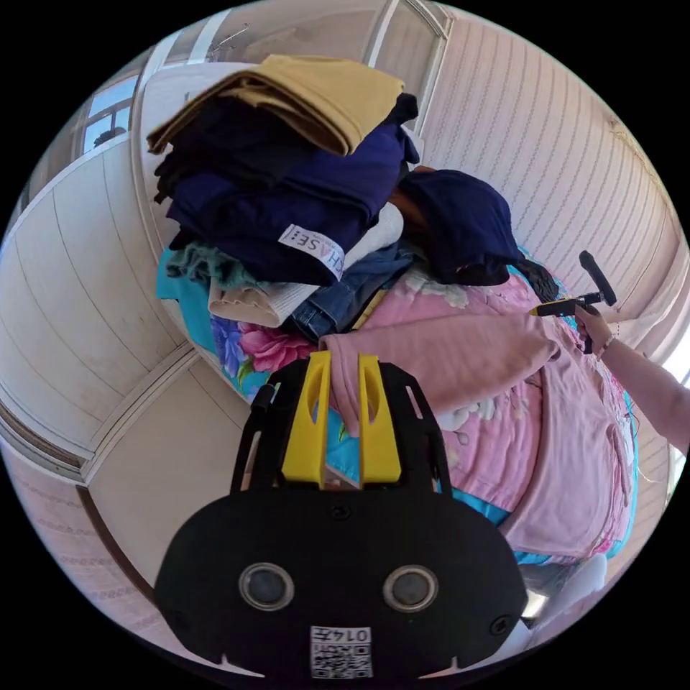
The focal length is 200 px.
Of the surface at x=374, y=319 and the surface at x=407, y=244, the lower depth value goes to the surface at x=374, y=319.
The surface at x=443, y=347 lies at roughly 27.9cm from the camera.
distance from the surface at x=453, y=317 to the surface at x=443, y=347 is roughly 7.5cm
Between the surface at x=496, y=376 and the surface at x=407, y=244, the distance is 29.3cm.
